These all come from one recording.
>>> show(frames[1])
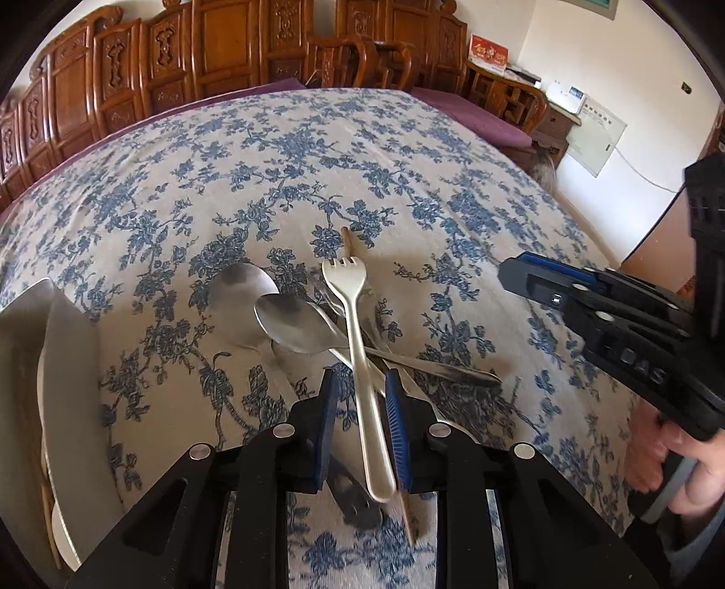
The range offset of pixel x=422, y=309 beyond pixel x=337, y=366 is 0.028 metres.
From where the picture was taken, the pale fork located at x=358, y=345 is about 0.137 metres away.
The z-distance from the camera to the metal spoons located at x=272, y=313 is 0.136 metres.
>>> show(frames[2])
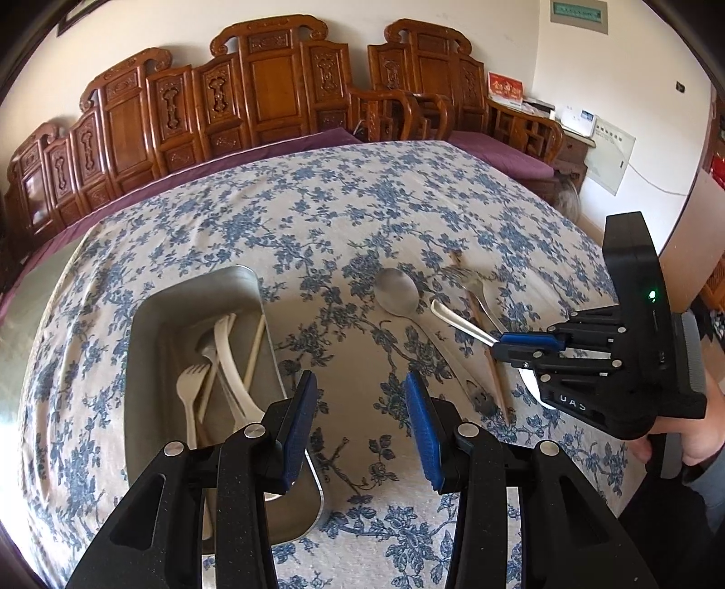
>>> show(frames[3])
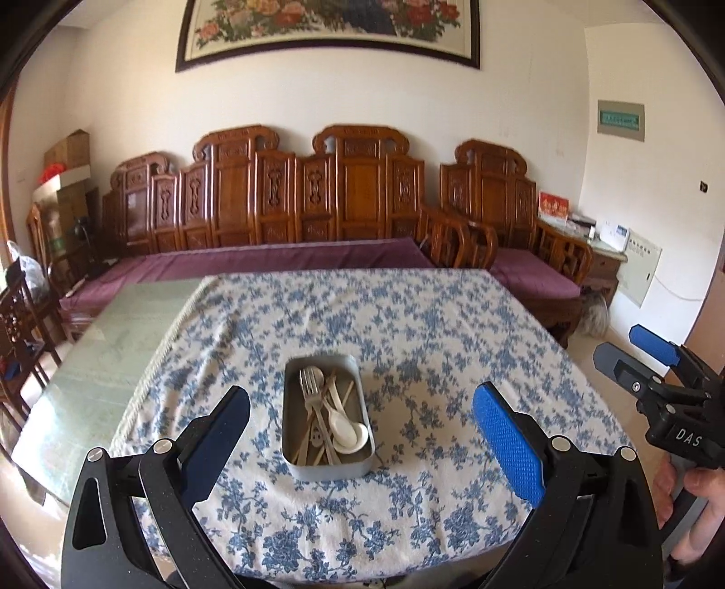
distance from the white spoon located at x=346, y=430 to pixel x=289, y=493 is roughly 0.127 metres
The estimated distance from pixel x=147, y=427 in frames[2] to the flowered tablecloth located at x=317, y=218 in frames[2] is 0.318 metres.
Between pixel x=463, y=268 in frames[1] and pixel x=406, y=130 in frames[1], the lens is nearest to pixel x=463, y=268 in frames[1].
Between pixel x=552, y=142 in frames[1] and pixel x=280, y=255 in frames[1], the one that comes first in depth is pixel x=280, y=255 in frames[1].
